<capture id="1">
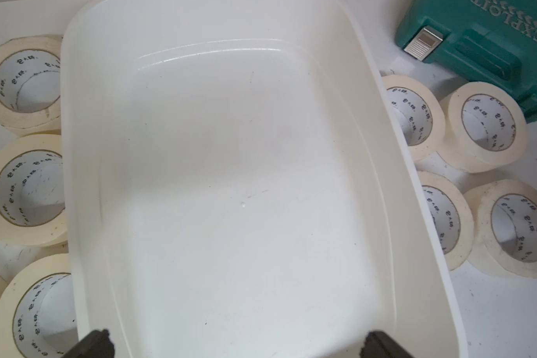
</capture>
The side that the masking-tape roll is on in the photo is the right.
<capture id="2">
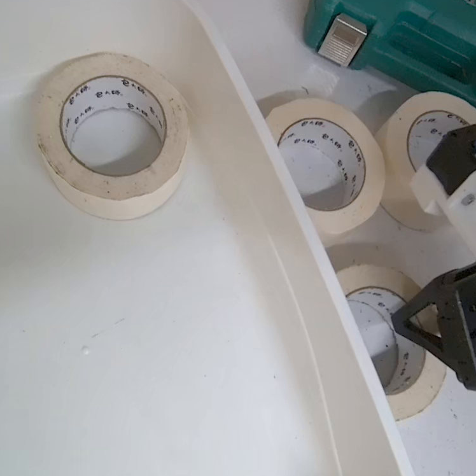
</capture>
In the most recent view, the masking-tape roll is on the left.
